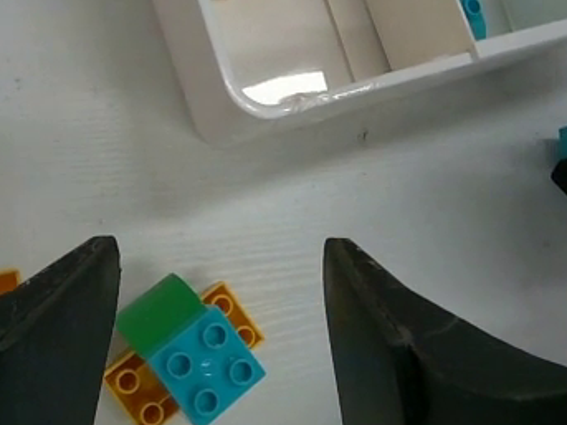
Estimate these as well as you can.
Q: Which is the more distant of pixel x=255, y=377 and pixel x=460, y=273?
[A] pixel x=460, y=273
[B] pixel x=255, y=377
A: A
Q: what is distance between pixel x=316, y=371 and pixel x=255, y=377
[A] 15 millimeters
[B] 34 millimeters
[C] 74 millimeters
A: C
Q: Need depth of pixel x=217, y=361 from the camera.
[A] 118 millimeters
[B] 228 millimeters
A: B
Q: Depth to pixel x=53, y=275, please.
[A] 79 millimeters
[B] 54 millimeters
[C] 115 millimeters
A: C
